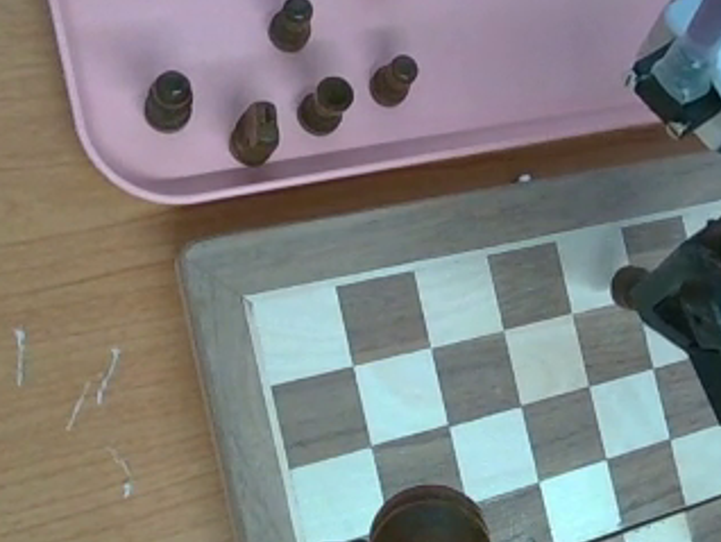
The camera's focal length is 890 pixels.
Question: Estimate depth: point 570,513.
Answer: It's about 0.338 meters away.

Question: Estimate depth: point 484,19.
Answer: It's about 0.377 meters away.

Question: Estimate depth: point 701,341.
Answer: It's about 0.229 meters away.

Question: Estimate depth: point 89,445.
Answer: It's about 0.322 meters away.

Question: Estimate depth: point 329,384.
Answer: It's about 0.321 meters away.

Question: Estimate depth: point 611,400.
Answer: It's about 0.349 meters away.

